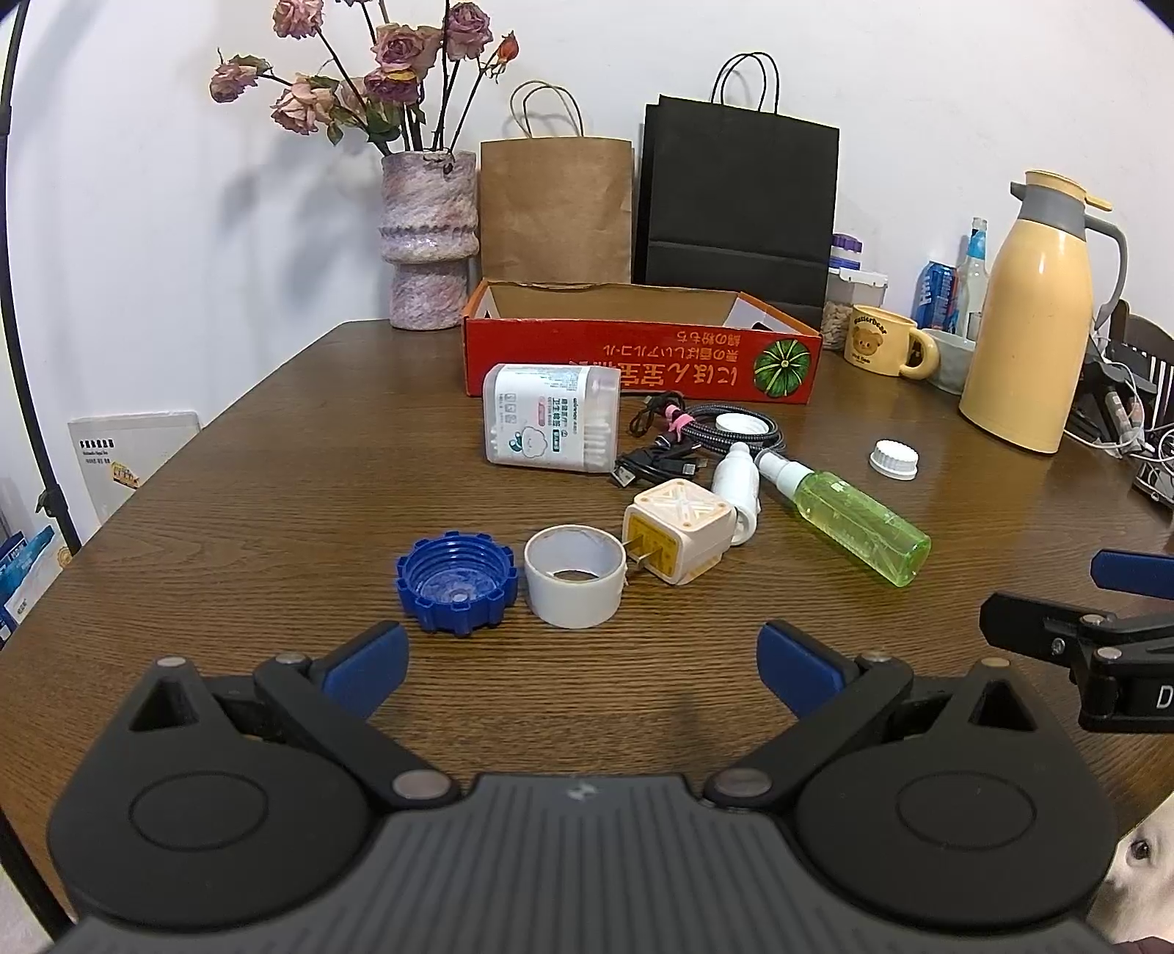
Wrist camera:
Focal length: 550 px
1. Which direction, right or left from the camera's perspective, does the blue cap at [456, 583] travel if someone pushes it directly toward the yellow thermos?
right
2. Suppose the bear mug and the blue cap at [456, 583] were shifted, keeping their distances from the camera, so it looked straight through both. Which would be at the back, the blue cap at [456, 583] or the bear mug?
the bear mug
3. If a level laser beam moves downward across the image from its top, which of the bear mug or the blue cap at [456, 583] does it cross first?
the bear mug
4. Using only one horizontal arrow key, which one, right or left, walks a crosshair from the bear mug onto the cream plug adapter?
left
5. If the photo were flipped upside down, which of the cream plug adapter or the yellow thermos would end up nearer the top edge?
the cream plug adapter
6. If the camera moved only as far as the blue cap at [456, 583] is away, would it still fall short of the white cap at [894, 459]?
yes
